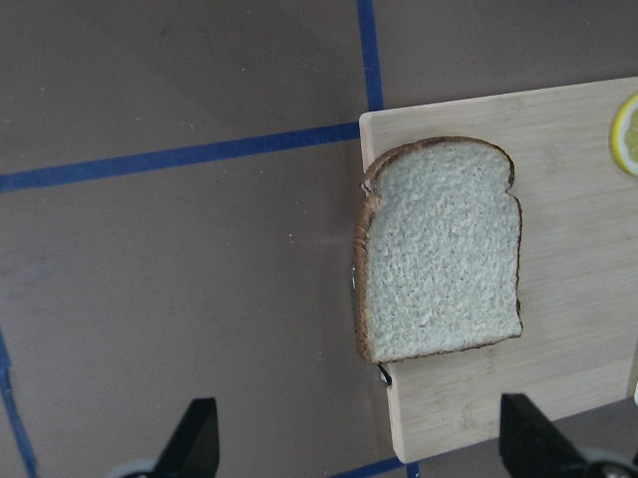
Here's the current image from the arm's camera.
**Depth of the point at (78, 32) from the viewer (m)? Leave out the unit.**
0.241

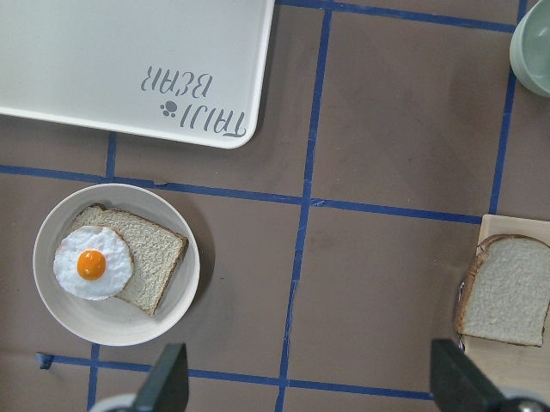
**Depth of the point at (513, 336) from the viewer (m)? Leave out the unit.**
0.506

